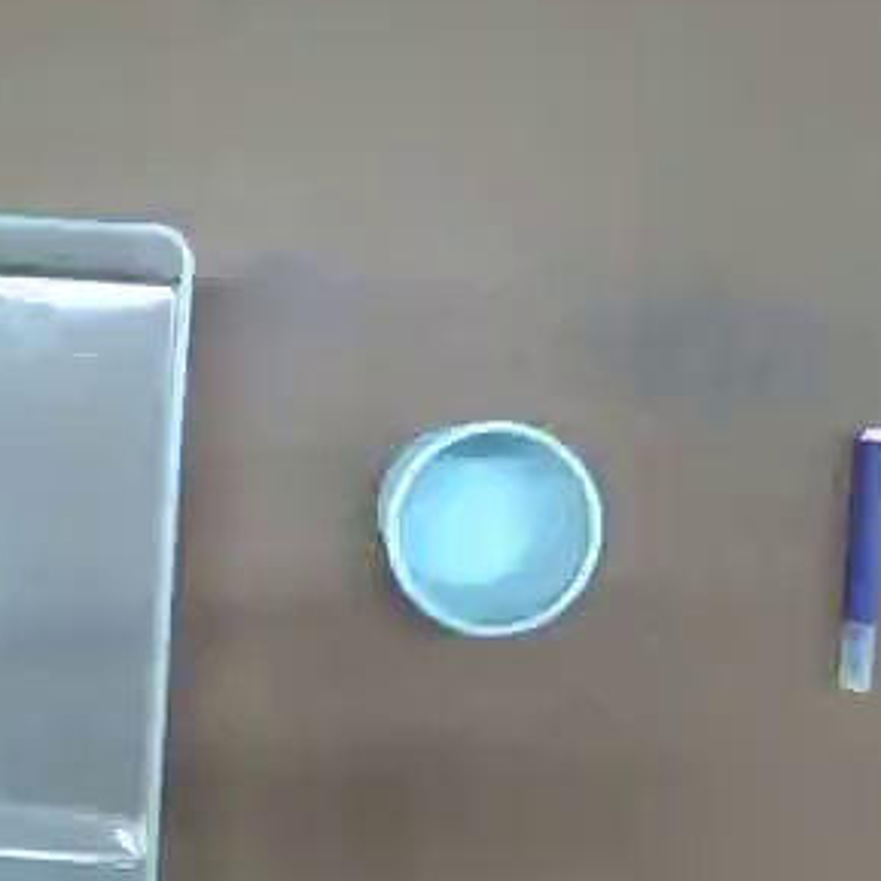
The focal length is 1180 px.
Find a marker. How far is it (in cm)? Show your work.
Pixel: (864, 580)
Edges: (856, 691), (875, 429)
Size in pixels = √((875 - 856)² + (691 - 429)²) = 263 px
Real size ≈ 13.2 cm
Distance = focal length × real size / size in pixels = 1180 × 13.2 / 263 = 59.2 cm
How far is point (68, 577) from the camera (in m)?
0.589
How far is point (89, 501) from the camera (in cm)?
58.4
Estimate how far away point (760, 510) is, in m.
0.590
